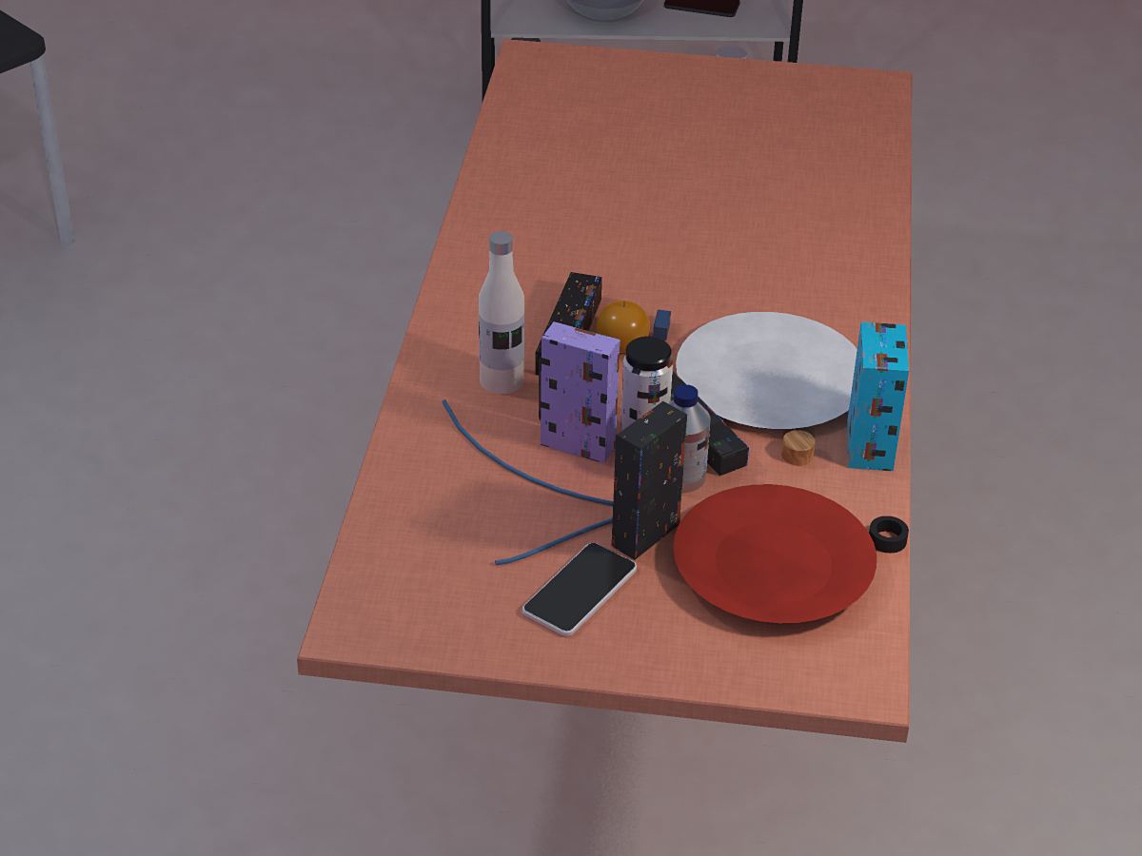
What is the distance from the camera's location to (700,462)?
2492 millimetres

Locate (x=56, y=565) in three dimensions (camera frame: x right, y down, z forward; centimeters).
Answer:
(-86.8, 23.2, 335.6)

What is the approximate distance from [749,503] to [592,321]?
439mm

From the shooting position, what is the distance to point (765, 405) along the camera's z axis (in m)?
2.65

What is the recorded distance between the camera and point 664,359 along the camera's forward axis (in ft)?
8.21

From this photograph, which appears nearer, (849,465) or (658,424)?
(658,424)

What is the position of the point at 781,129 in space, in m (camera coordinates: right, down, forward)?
(0.339, -0.480, 3.201)

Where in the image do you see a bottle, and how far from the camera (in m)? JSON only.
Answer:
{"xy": [502, 321], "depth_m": 2.585}

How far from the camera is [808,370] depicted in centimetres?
270.6

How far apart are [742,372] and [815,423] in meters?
0.15

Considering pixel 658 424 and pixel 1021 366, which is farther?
pixel 1021 366

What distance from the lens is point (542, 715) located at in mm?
3113

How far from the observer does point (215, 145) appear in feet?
14.44

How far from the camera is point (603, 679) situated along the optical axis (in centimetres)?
226.2

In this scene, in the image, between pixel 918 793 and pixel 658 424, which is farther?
pixel 918 793

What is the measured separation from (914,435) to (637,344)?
1.27m

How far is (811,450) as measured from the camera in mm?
2548

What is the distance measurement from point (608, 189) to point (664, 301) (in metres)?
0.30
